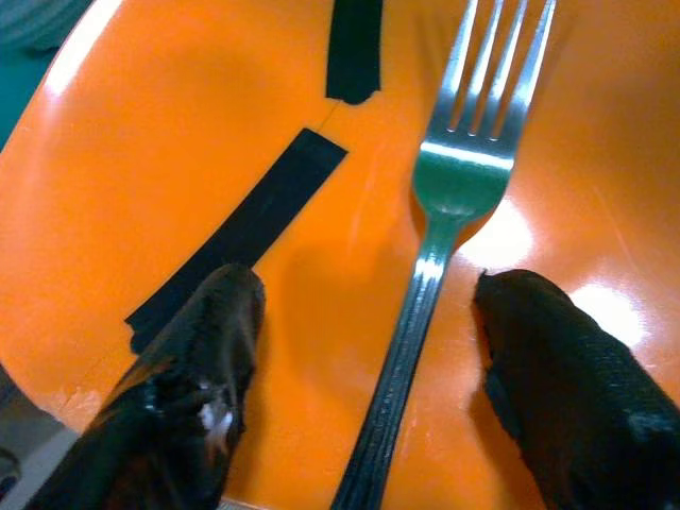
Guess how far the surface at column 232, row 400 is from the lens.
Roughly 6.9 centimetres.
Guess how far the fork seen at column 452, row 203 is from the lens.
Roughly 11.0 centimetres.
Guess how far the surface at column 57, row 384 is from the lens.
Roughly 11.4 centimetres.
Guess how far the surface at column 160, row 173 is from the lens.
Roughly 13.4 centimetres.
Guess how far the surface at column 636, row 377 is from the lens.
Roughly 6.2 centimetres.
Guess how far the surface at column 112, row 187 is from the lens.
Roughly 13.3 centimetres.
